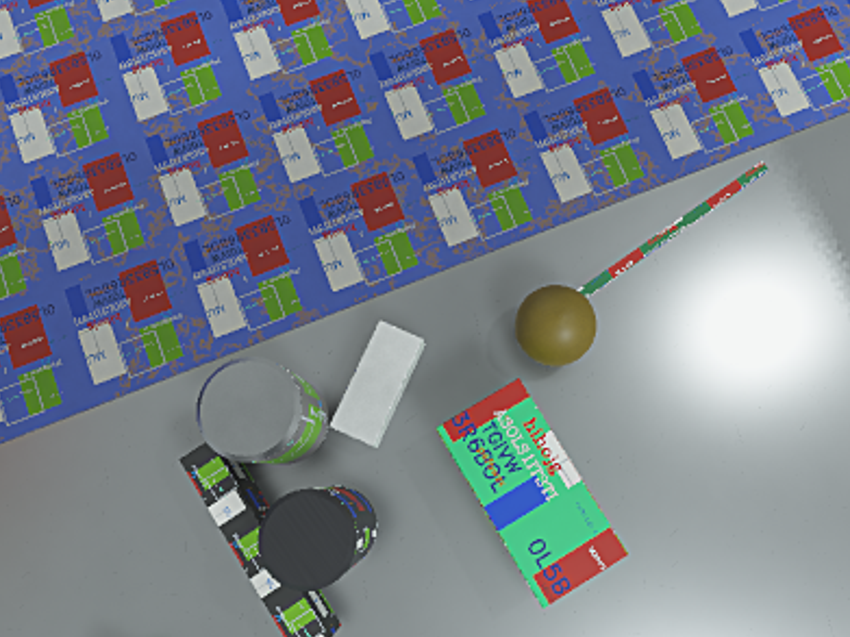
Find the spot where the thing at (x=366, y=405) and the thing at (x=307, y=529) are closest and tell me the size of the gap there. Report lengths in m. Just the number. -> 0.039
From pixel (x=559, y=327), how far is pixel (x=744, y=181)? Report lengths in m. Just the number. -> 0.237
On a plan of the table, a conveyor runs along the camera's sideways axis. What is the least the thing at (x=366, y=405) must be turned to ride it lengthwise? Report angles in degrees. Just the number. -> 65
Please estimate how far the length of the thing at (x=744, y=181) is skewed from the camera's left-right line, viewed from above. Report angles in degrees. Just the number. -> 35
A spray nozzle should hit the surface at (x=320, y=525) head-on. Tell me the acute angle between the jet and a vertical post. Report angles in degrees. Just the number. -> 0
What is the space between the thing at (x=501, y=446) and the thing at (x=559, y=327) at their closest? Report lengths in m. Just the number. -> 0.025
